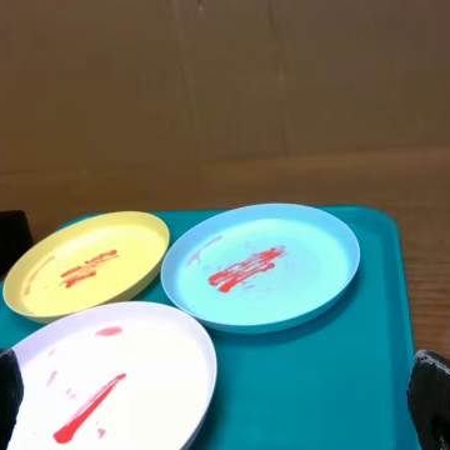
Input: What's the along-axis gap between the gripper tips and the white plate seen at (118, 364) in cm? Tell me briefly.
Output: Something like 17.5 centimeters.
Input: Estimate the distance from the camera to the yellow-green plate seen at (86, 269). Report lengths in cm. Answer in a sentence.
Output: That's 46.3 centimeters.
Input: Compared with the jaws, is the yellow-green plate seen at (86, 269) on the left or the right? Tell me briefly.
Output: Left, that's it.
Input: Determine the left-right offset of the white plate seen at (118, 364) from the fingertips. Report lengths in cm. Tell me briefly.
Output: Around 7.7 centimeters to the left.
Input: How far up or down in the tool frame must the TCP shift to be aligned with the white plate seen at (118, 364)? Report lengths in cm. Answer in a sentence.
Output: You'd move 16.5 centimeters down.
